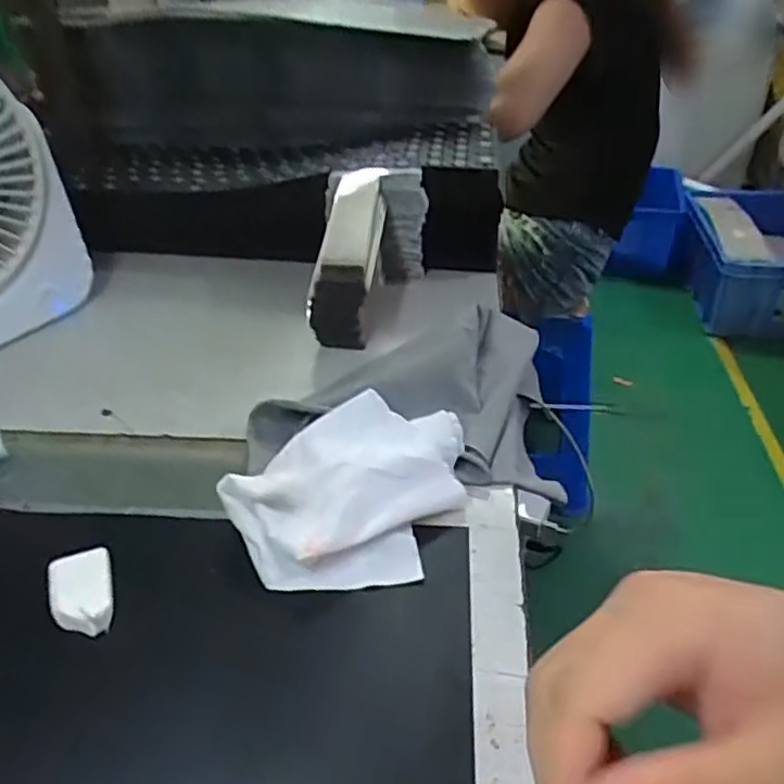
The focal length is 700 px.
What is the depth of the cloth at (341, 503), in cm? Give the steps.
Edges: (216, 489), (465, 489)
Actual size ≈ 12.4 cm
Apparent size = 465 - 216 = 249 px
Distance from the camera = focal length · actual size / apparent size = 700 · 12.4 / 249 = 34.9 cm
